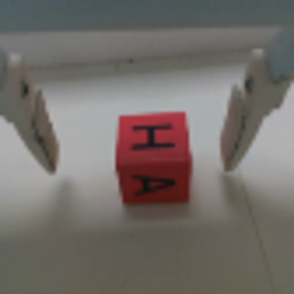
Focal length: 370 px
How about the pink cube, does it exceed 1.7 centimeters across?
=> Yes
